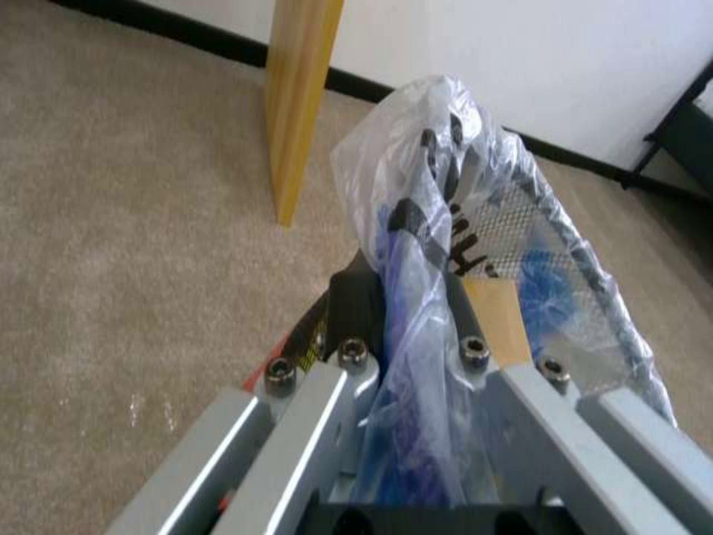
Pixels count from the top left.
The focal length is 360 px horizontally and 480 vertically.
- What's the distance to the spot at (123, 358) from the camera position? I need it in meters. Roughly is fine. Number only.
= 0.46
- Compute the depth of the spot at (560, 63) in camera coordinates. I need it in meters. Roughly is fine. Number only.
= 1.21
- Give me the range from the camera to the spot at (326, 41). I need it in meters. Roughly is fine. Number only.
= 0.51
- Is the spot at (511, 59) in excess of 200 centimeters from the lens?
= No
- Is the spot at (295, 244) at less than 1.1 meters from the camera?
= Yes
